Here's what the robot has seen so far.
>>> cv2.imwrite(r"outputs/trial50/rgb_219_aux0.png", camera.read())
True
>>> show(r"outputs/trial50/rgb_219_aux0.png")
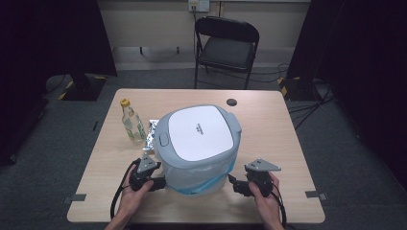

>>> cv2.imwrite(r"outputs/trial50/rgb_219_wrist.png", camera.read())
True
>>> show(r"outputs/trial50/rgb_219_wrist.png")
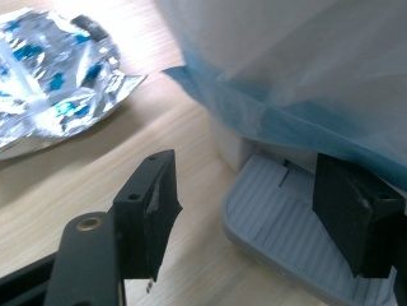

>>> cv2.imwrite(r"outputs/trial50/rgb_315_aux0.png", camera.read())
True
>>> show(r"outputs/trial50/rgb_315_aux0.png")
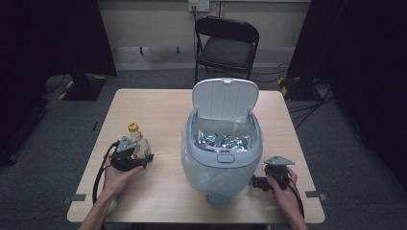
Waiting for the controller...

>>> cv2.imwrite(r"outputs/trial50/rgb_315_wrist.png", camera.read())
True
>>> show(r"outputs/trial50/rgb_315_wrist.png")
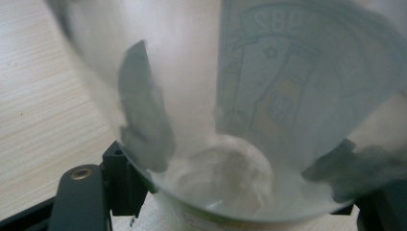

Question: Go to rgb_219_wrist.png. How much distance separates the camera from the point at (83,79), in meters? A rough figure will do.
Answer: Close to 0.18m.

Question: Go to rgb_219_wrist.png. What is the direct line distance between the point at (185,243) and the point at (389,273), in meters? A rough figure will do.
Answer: approx 0.08m

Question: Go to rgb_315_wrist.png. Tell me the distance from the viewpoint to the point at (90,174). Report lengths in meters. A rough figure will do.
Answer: Maybe 0.06m.

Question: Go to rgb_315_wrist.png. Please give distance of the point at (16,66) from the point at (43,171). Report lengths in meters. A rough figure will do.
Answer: About 0.13m apart.

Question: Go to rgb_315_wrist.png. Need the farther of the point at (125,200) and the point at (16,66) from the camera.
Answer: My answer is the point at (16,66).

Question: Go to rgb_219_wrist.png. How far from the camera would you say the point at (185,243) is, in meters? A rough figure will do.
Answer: I'd say 0.13m.

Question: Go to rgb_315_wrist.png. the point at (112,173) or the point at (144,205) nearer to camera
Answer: Going with the point at (112,173).

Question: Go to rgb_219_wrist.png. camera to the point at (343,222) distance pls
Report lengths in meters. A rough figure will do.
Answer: Roughly 0.08m from the viewpoint.

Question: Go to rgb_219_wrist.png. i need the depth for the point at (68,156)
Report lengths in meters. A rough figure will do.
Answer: Roughly 0.16m.

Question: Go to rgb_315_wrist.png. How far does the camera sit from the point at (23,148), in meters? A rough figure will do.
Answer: It's roughly 0.15m from the lens.

